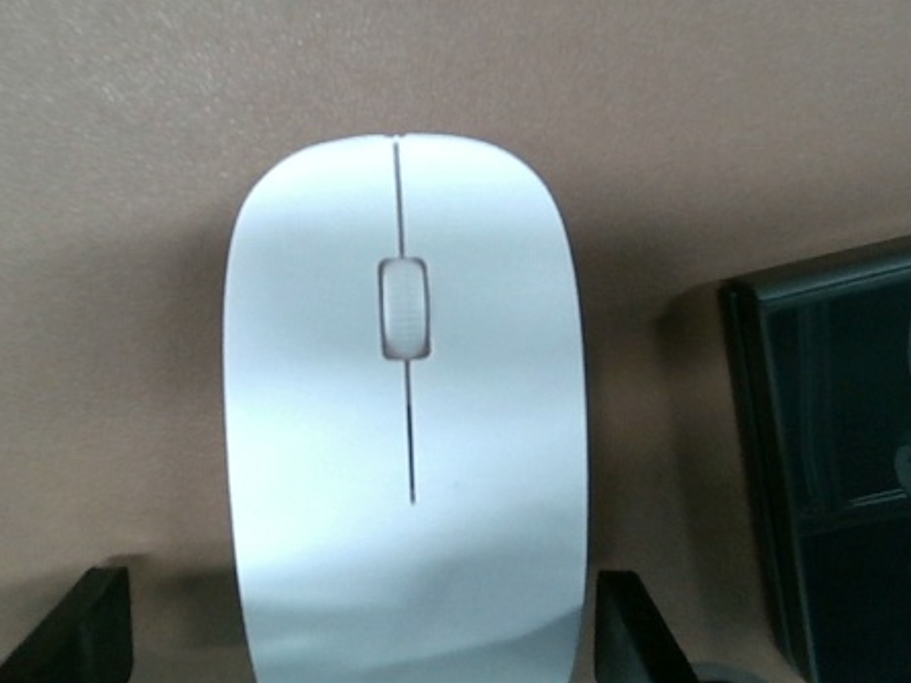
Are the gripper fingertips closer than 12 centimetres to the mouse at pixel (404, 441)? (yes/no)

Yes

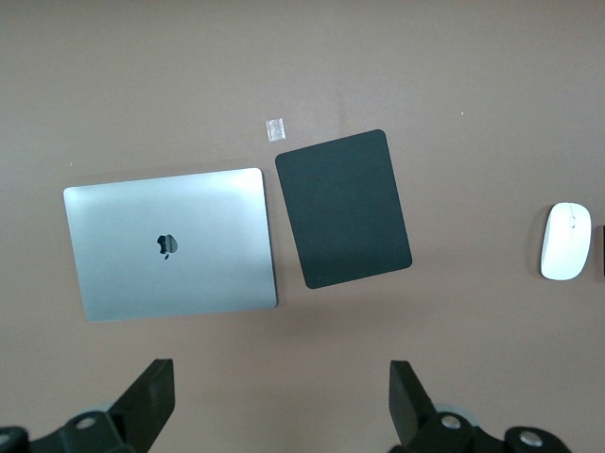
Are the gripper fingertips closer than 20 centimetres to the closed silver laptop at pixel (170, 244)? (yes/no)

No

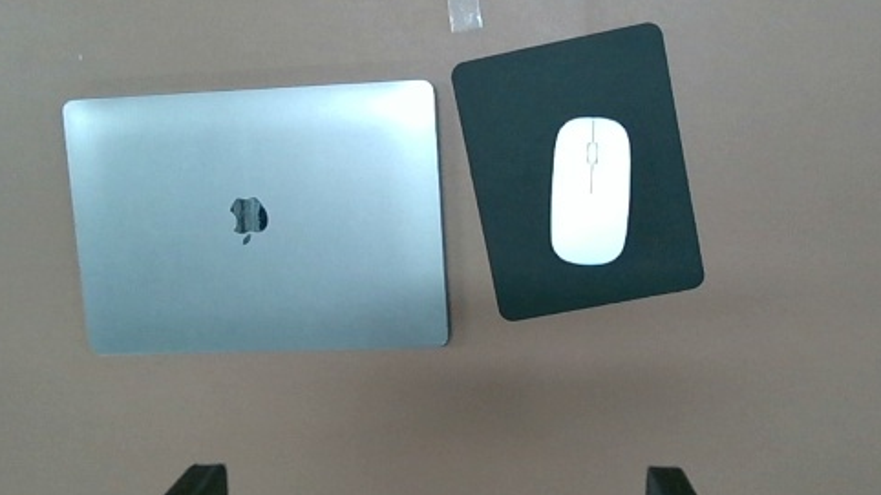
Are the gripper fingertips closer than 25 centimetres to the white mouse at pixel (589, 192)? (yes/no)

No

